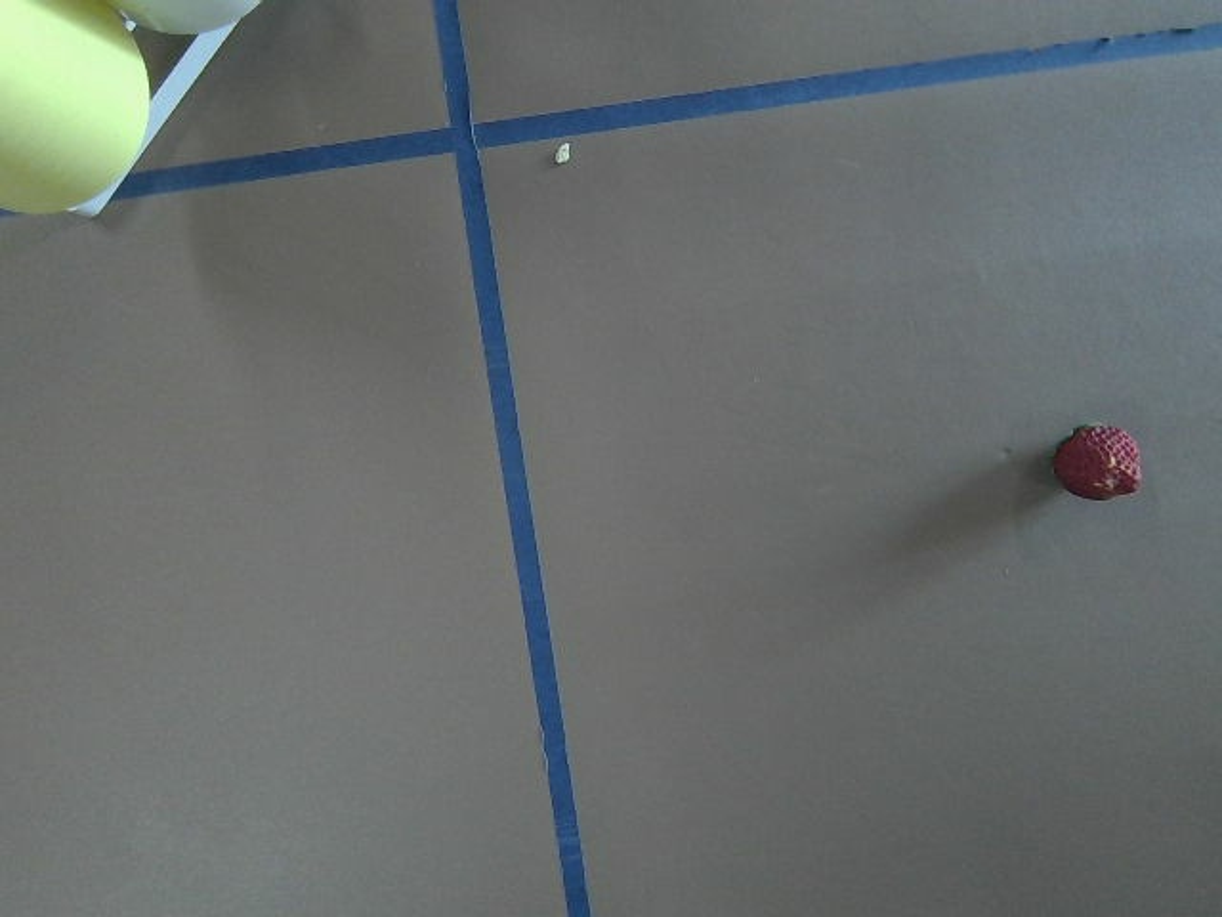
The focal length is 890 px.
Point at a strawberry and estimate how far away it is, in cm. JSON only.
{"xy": [1096, 463], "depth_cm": 34.5}
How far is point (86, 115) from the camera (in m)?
0.264
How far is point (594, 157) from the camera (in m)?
0.362
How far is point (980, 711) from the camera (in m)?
0.382
